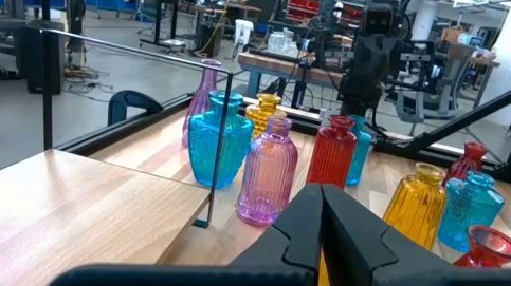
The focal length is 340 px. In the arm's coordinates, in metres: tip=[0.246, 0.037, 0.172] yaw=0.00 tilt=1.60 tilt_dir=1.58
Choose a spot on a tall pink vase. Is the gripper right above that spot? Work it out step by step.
Tall pink vase: at (273, 152)
Spot straight below the gripper: below the picture
Error right in the picture ≈ -0.018 m
Error up in the picture ≈ 0.269 m
Picture right, in the arm's axes = (cos(yaw), sin(yaw)) = (cos(0.00), sin(0.00)) = (1.000, 0.000)
Picture up, in the arm's axes = (-sin(yaw), cos(yaw)) = (0.000, 1.000)
Move = error right · picture right + error up · picture up = -0.018 · (1.000, 0.000) + 0.269 · (0.000, 1.000) = (-0.018, 0.269) m
Goal = tip + move = (0.246, 0.037) + (-0.018, 0.269) = (0.228, 0.306) m
Length of the move = √((-0.018)² + 0.269²) = 0.270 m
Lined up (within 0.02 m)? 0.270 ≥ 0.02, so no
